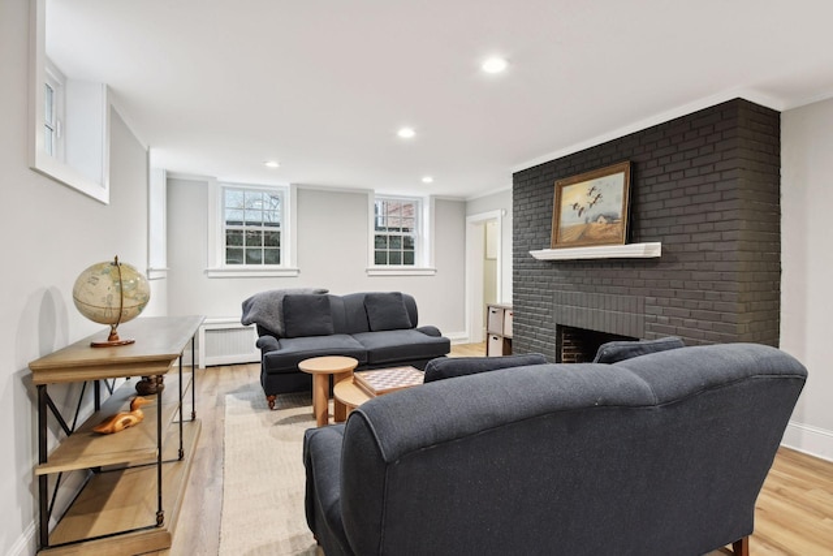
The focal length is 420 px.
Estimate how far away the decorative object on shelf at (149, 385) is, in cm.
213.9
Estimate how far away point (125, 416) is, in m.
2.010
